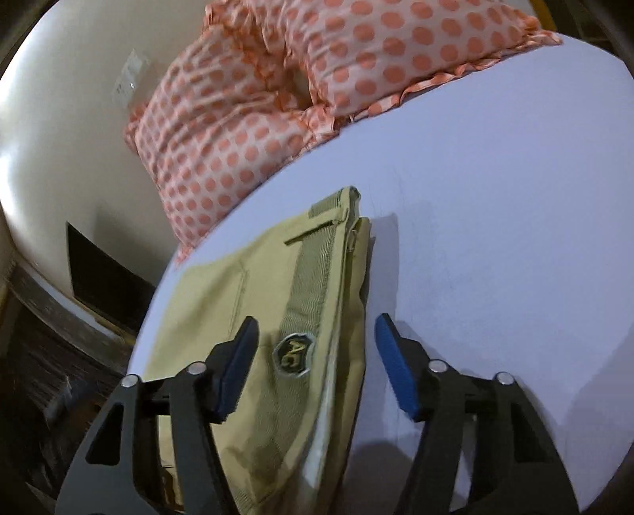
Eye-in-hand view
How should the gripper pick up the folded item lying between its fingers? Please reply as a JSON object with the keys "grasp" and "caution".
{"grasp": "Close the fingers on both sides of the folded fabric, gathering all of its layers together.", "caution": "Lift slowly so that the soft layers do not slip or unfold."}
Guess how far the small dark badge near (294, 353) is from the lens. Use a full sentence.
Looking through the camera, the small dark badge near (294, 353) is about 115 millimetres away.
How much more distant from the viewpoint is the pants near (269, 290) than the point at (353, 370)? Use a full sentence.
The depth of the pants near (269, 290) minus the depth of the point at (353, 370) comes out to 55 millimetres.
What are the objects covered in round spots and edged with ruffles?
They are pillows in pink covers with darker orange-pink polka dots.
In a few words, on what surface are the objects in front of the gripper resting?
A bed with a pale sheet
